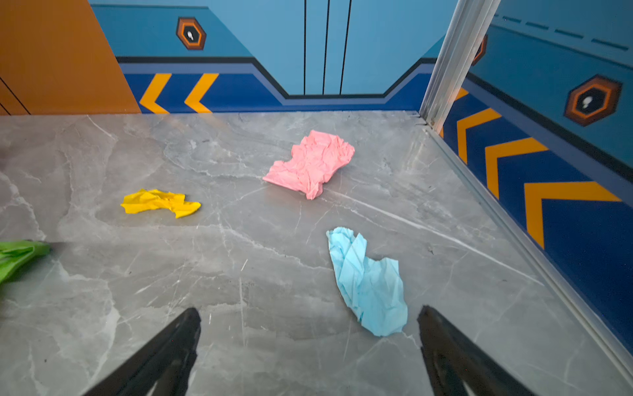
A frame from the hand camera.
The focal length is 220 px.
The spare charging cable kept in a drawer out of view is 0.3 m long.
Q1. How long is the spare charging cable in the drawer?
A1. 0.3 m

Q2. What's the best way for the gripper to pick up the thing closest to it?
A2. Gently pinch a raised fold

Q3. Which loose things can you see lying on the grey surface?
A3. Pink, yellow, light blue and green crumpled pieces

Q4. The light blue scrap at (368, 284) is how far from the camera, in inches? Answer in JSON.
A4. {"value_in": 7.5}

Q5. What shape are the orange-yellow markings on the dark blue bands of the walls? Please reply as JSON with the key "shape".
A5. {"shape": "chevron"}

